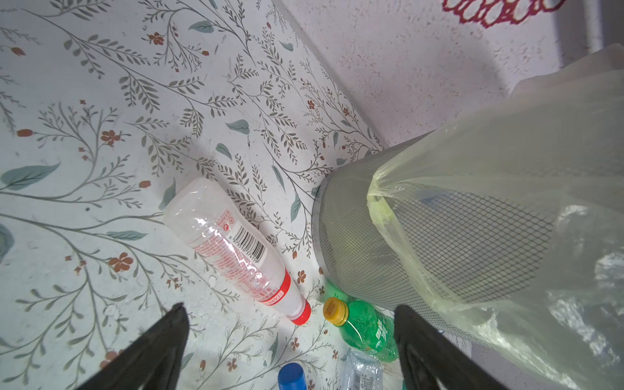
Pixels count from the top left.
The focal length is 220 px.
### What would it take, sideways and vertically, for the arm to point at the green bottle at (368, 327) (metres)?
0.10m to the right, 0.20m down

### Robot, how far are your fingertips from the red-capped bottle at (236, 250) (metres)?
About 0.11m

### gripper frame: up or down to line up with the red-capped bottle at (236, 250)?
Down

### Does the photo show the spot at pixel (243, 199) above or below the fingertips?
Above

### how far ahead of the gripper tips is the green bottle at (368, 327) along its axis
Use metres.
About 0.13m

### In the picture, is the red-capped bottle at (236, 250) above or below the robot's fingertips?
Above

